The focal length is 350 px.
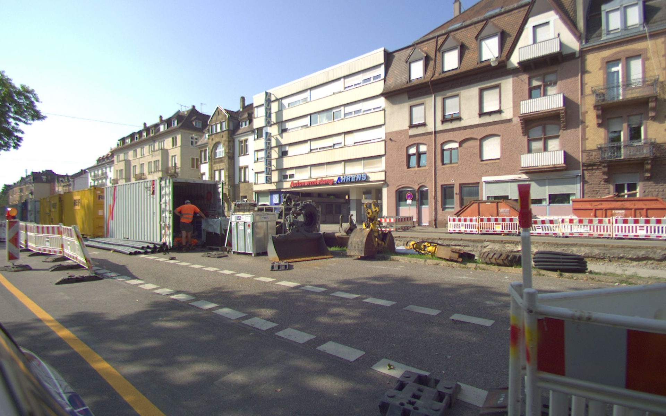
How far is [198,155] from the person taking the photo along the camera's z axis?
60.6 metres

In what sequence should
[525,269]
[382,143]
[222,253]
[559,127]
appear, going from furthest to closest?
[382,143], [559,127], [222,253], [525,269]

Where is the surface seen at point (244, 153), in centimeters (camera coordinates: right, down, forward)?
(-1121, -696, 4622)

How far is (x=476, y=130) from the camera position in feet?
86.6

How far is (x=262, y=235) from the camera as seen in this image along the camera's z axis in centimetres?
1066

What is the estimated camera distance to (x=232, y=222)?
1114cm

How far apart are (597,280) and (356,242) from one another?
6296mm

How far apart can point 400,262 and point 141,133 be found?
76.9 m

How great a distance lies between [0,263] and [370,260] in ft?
36.5

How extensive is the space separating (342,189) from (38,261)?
29946 mm

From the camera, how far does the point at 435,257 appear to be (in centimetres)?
860

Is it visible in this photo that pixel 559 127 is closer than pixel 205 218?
No

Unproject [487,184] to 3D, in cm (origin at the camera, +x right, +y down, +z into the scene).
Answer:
(1190, -163, 2584)

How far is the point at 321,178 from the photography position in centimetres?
3674

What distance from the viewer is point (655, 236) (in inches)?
631

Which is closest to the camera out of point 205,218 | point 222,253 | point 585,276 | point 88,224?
point 585,276

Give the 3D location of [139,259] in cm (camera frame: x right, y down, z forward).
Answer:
(-586, 159, 1074)

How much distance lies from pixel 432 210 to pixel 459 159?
449 centimetres

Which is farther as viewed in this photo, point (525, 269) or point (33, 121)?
point (33, 121)

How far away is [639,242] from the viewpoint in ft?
46.1

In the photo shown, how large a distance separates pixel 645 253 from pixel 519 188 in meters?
13.6

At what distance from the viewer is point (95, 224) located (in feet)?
59.1

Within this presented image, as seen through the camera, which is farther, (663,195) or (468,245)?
(663,195)
